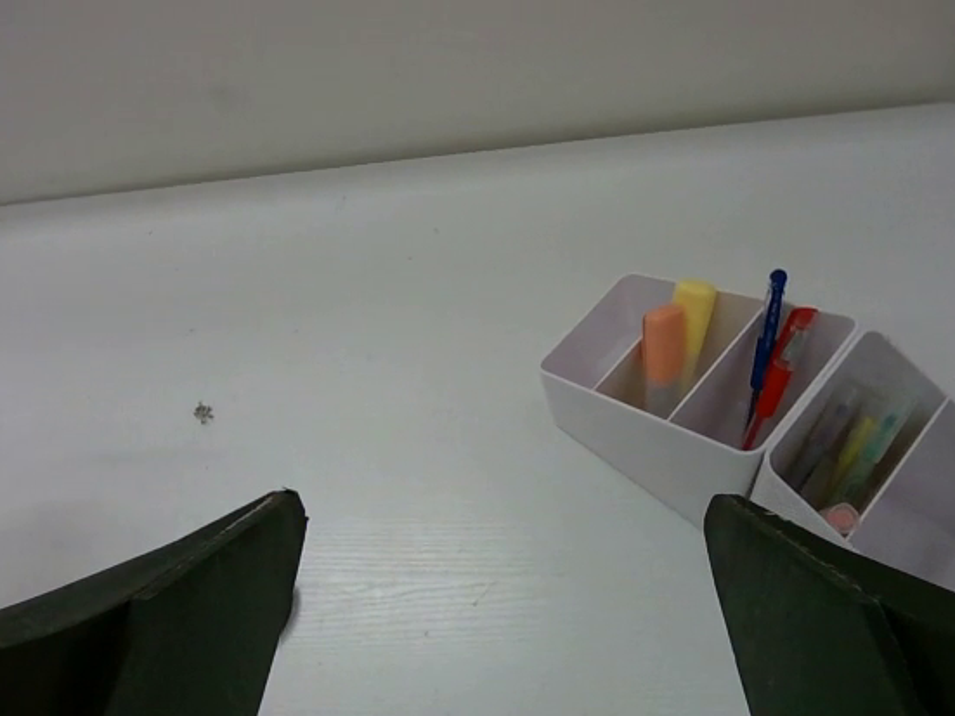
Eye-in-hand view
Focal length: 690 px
1. Tell me whether the orange marker sits left of the fingers.
A: Yes B: No
B: No
2. what's the forward distance to the orange marker from the fingertips along the approach axis
A: 20.5 centimetres B: 73.8 centimetres C: 48.2 centimetres D: 31.4 centimetres
A: 20.5 centimetres
